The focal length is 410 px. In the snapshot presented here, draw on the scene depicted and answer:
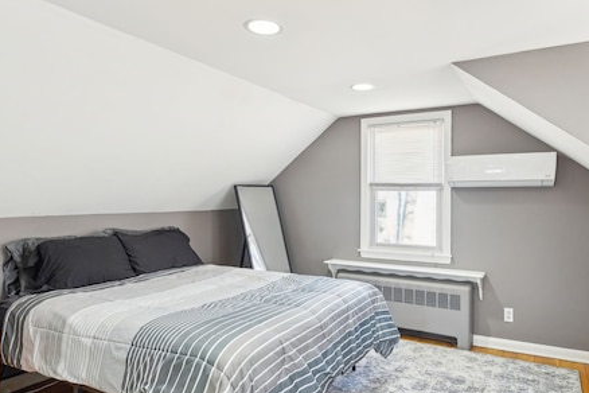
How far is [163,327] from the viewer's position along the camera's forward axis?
2144 millimetres

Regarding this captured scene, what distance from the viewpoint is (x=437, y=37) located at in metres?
2.19

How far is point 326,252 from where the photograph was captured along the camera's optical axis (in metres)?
4.62

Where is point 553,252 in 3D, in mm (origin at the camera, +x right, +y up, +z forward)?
(2217, -478, 3278)

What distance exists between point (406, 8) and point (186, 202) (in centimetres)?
312

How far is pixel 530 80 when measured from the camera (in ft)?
7.58

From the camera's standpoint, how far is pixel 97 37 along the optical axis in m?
2.26

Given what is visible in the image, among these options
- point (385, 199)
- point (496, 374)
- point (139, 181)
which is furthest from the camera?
point (385, 199)

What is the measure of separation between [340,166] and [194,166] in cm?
155

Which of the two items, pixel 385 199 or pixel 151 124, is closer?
pixel 151 124

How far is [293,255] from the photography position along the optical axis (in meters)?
4.84

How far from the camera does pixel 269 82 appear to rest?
10.5 ft

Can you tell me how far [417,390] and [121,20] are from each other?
2.89 meters

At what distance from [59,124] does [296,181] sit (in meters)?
2.60

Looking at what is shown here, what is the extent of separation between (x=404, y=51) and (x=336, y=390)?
232 centimetres

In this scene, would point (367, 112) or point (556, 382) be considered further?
point (367, 112)

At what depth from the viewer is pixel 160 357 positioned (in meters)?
2.00

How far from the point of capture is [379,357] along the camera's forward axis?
11.3 feet

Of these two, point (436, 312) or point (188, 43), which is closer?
point (188, 43)

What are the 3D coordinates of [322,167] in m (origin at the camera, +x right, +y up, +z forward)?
(0.33, 0.33, 4.64)

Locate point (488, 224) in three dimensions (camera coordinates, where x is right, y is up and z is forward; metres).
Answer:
(1.79, -0.25, 3.59)

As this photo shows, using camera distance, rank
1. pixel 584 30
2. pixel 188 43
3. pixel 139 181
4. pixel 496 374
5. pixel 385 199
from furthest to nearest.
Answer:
pixel 385 199, pixel 139 181, pixel 496 374, pixel 188 43, pixel 584 30

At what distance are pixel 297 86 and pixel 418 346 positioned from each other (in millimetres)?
2520
